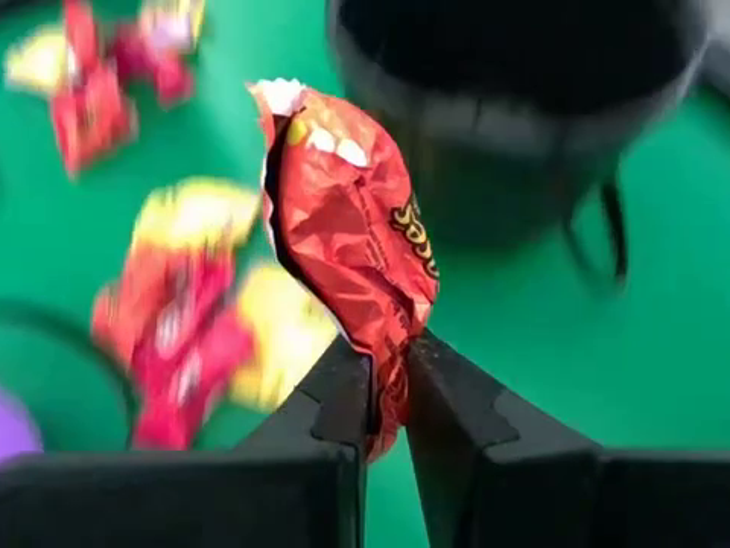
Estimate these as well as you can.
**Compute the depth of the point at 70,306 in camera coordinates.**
approx. 317 millimetres

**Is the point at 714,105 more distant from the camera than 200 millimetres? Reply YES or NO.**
YES

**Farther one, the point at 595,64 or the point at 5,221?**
the point at 5,221

